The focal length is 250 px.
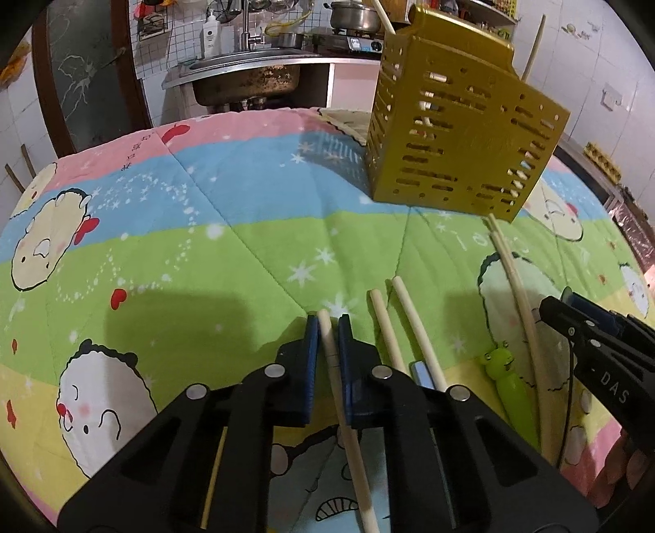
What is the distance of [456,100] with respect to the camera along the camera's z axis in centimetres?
12.2

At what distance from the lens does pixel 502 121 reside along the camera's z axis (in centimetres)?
12.6

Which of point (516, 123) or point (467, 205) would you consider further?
point (467, 205)

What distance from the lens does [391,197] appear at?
191mm

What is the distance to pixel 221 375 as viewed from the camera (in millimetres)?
106

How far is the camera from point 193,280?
134 mm

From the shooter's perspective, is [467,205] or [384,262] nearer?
[384,262]

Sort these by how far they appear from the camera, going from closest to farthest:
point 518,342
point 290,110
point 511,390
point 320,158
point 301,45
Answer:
1. point 511,390
2. point 518,342
3. point 320,158
4. point 290,110
5. point 301,45

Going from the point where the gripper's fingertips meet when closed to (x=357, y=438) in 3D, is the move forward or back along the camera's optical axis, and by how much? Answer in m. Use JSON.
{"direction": "back", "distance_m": 0.037}

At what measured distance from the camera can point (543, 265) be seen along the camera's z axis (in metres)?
0.166

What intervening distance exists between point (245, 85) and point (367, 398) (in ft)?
3.304

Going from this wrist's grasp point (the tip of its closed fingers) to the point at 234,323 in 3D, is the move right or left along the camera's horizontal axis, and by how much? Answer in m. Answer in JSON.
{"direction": "left", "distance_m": 0.048}

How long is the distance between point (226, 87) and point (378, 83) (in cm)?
83.5

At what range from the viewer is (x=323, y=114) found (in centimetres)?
26.8

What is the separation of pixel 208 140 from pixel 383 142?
0.595 feet

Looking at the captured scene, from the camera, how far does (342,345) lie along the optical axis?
0.096 m

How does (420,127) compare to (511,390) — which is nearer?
(511,390)

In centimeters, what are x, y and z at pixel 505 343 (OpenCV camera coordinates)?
(10.5, 4.8, 11.6)

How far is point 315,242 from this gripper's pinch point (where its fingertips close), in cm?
5.5

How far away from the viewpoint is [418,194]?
0.615ft

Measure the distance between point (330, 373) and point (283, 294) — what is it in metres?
0.050

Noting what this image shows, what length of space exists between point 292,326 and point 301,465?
2.76 inches

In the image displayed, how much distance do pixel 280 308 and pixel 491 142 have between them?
183 mm

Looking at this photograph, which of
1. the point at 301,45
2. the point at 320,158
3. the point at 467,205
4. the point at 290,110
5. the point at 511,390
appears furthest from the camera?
the point at 301,45

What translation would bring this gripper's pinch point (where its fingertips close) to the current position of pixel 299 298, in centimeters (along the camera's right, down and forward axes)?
(-1.5, -1.5, 0.5)

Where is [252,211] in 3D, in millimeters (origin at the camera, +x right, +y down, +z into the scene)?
(-52, -34, 169)

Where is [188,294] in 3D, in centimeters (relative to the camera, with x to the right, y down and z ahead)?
(-8.0, 1.9, 12.9)
